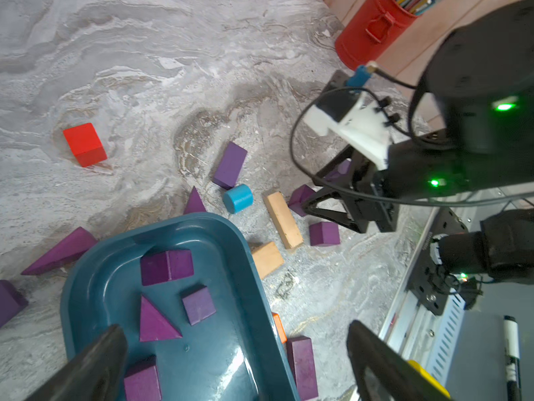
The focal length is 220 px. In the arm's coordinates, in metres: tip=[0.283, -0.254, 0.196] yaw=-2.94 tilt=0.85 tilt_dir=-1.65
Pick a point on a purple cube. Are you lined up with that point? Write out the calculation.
Purple cube: pixel (198, 302)
Where the gripper would land if lowered straight down: (192, 306)
Offset right in the image: about 0.007 m
Offset up in the image: about 0.003 m
Image right, in the arm's axes = (cos(yaw), sin(yaw)) = (cos(-2.94), sin(-2.94)) = (-0.980, -0.200)
Image up, in the arm's axes = (-sin(yaw), cos(yaw)) = (0.200, -0.980)
Move = offset right * image right + offset up * image up = 0.007 * (-0.980, -0.200) + 0.003 * (0.200, -0.980) = (-0.006, -0.004) m
Goal = tip + move = (0.283, -0.254) + (-0.006, -0.004) = (0.277, -0.258) m
Length of the move = sqrt((-0.006)^2 + (-0.004)^2) = 0.007 m
Lined up (within 0.02 m)? 0.007 < 0.02, so yes
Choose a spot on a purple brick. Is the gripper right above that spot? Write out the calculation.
Purple brick: pixel (0, 301)
Where the gripper would land if lowered straight down: (192, 306)
Offset right in the image: about -0.169 m
Offset up in the image: about 0.007 m
Image right, in the arm's axes = (cos(yaw), sin(yaw)) = (cos(-2.94), sin(-2.94)) = (-0.980, -0.200)
Image up, in the arm's axes = (-sin(yaw), cos(yaw)) = (0.200, -0.980)
Move = offset right * image right + offset up * image up = -0.169 * (-0.980, -0.200) + 0.007 * (0.200, -0.980) = (0.167, 0.027) m
Goal = tip + move = (0.283, -0.254) + (0.167, 0.027) = (0.450, -0.227) m
Length of the move = sqrt(0.167^2 + 0.027^2) = 0.169 m
Lined up (within 0.02 m)? 0.169 >= 0.02, so no
